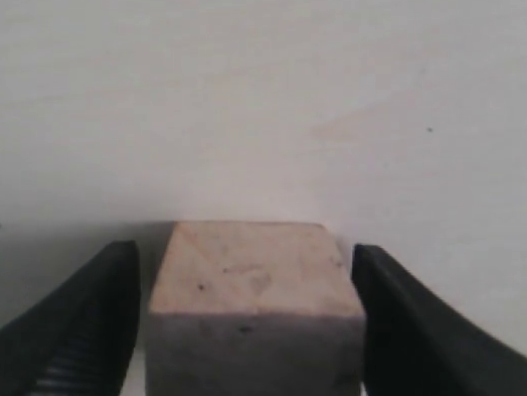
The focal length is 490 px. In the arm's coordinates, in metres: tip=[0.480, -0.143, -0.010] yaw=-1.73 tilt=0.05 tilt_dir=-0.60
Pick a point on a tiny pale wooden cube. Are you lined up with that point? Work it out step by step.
Tiny pale wooden cube: pixel (256, 316)
Where the gripper would land: (251, 280)
Gap right in the image ≈ 0.000 m
Gap up in the image ≈ 0.011 m (as if seen from straight overhead; perspective puts the point's pixel below the landing spot)
Image right, in the arm's axes = (cos(yaw), sin(yaw)) = (cos(-1.73), sin(-1.73)) = (-0.159, -0.987)
Image up, in the arm's axes = (-sin(yaw), cos(yaw)) = (0.987, -0.159)
Move = gap right × image right + gap up × image up = 0.000 × (-0.159, -0.987) + 0.011 × (0.987, -0.159) = (0.011, -0.002) m
New position = tip + move = (0.480, -0.143) + (0.011, -0.002) = (0.491, -0.145) m
Distance to move = √(0.011² + (-0.002)²) = 0.011 m
Lined up (within 0.02 m)? 0.011 < 0.02, so yes
